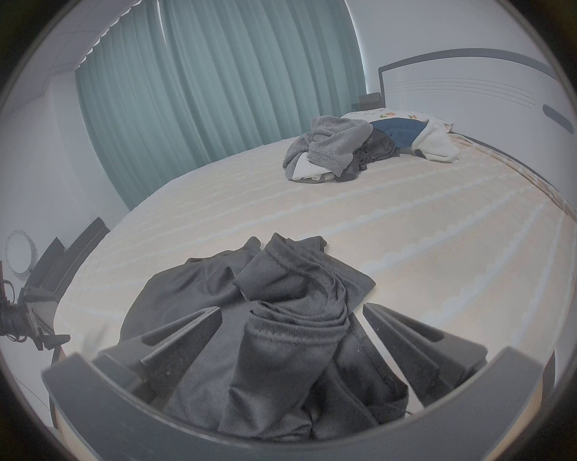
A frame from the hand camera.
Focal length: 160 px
Q1. What's the camera's distance to pixel (x=273, y=363)? Report lengths in centimetres.
A1. 8.7 cm

Q2. Which one is more in the foreground, pixel (x=332, y=146) or pixel (x=260, y=123)?
A2. Pixel (x=332, y=146)

Q3. So how far away from us is pixel (x=233, y=265) in this picture? Report lengths in centimetres.
A3. 14.7 cm

Q4. Pixel (x=229, y=104) is how far from the camera? Report lengths in centimetres.
A4. 113.2 cm

Q5. What's the depth to pixel (x=289, y=94)? Report lengths in centimetres.
A5. 112.0 cm

Q6. Give me the range from the camera to pixel (x=212, y=149). Report lengths in centimetres.
A6. 138.6 cm

